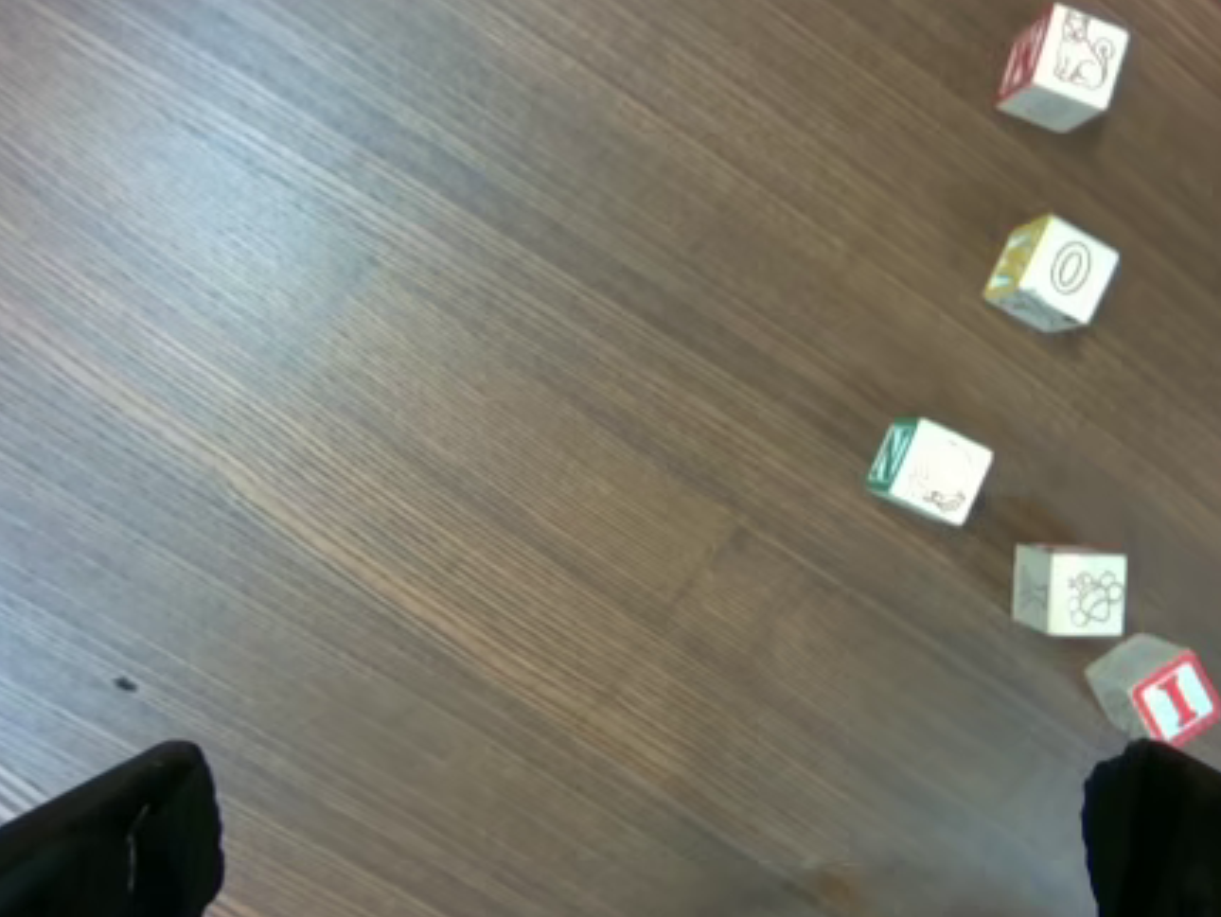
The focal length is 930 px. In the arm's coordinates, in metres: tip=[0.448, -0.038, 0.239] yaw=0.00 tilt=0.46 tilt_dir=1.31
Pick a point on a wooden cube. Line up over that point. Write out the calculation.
Wooden cube: pixel (1151, 679)
Going straight down, the gripper lands at: (579, 543)
Offset right in the image: about 0.212 m
Offset up in the image: about -0.048 m
Image right, in the arm's axes = (cos(yaw), sin(yaw)) = (cos(0.00), sin(0.00)) = (1.000, 0.000)
Image up, in the arm's axes = (-sin(yaw), cos(yaw)) = (0.000, 1.000)
Move = offset right * image right + offset up * image up = 0.212 * (1.000, 0.000) + (-0.048) * (0.000, 1.000) = (0.212, -0.048) m
Goal = tip + move = (0.448, -0.038) + (0.212, -0.048) = (0.660, -0.086) m
Length of the move = sqrt(0.212^2 + (-0.048)^2) = 0.217 m
Lined up before moving (within 0.02 m)? 0.217 >= 0.02, so no
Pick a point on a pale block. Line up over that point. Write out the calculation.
Pale block: pixel (929, 467)
Going straight down, the gripper lands at: (579, 543)
Offset right in the image: about 0.123 m
Offset up in the image: about 0.030 m
Image right, in the arm's axes = (cos(yaw), sin(yaw)) = (cos(0.00), sin(0.00)) = (1.000, 0.000)
Image up, in the arm's axes = (-sin(yaw), cos(yaw)) = (0.000, 1.000)
Move = offset right * image right + offset up * image up = 0.123 * (1.000, 0.000) + 0.030 * (0.000, 1.000) = (0.123, 0.030) m
Goal = tip + move = (0.448, -0.038) + (0.123, 0.030) = (0.571, -0.008) m
Length of the move = sqrt(0.123^2 + 0.030^2) = 0.127 m
Lined up before moving (within 0.02 m)? 0.127 >= 0.02, so no
